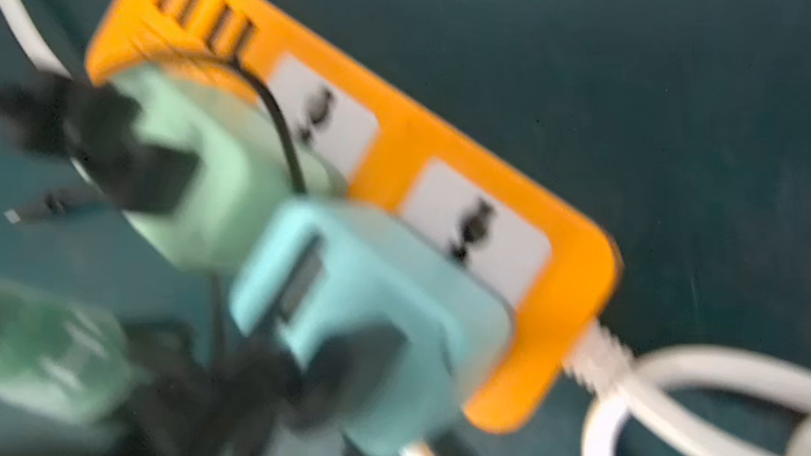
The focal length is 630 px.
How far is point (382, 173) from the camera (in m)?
0.15
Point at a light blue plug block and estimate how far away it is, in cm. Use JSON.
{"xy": [387, 278], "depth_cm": 10.6}
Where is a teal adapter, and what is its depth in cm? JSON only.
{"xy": [193, 117], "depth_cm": 12.6}
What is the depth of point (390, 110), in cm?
15.7
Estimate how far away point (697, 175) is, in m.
0.16
